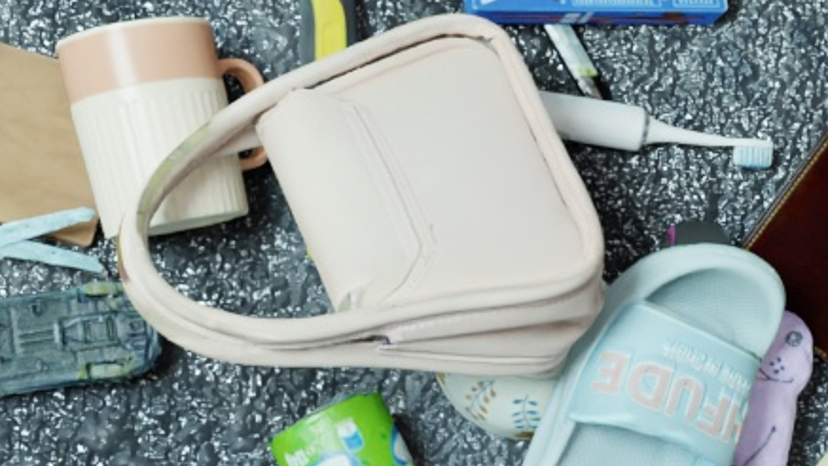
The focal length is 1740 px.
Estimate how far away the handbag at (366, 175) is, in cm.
89.3
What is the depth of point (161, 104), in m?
0.914
